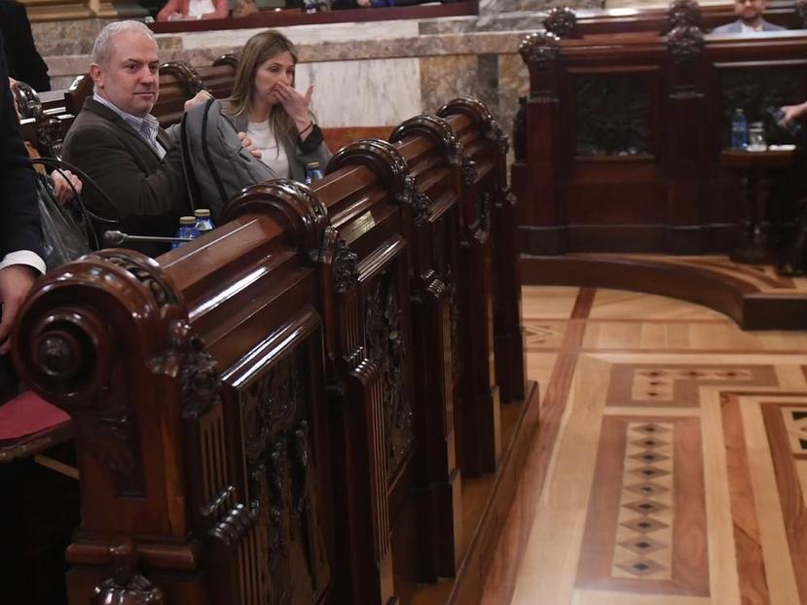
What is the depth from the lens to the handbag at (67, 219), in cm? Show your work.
Opposite edges: (52, 159), (66, 264)
Actual span parallel to the image plane: about 20.5 cm
Span in pixels = sqrt((66 - 52)^2 + (264 - 159)^2) = 106 px
Focal length: about 1430 px
Distance from the camera = focal length * actual span / span in pixels = 1430 * 20.5 / 106 = 276.6 cm
